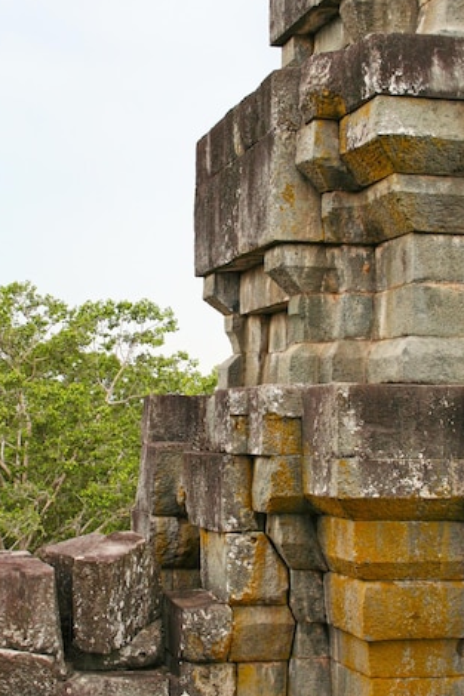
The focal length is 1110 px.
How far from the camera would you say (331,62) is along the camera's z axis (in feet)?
18.7

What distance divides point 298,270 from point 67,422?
13801mm

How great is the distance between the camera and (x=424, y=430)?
5.12 m

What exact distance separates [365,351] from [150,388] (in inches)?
588

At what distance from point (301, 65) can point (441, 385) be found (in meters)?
1.97

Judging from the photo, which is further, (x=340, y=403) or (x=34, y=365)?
(x=34, y=365)

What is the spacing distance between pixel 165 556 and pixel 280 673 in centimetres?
145

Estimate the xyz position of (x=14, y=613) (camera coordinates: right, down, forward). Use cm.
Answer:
(-106, 129, 534)

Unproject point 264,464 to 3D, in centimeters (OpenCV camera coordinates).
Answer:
(17, 59, 564)

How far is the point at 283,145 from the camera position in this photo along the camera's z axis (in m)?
5.99

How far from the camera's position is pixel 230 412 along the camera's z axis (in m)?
5.85

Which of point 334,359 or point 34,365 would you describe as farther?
point 34,365

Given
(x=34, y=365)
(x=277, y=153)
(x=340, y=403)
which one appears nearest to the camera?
(x=340, y=403)

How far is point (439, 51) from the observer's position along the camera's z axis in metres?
5.37

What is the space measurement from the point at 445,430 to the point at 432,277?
2.51 ft

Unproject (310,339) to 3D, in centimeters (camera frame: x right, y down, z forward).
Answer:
(42, -4, 599)

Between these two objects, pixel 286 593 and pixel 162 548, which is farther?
pixel 162 548

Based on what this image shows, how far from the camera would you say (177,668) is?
5.80 metres

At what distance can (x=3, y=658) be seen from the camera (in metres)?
5.28

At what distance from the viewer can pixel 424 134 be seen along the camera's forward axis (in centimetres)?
530

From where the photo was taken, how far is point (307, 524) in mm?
5647

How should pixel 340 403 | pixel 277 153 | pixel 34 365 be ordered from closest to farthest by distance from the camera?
pixel 340 403 < pixel 277 153 < pixel 34 365

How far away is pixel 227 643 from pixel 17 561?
1172mm
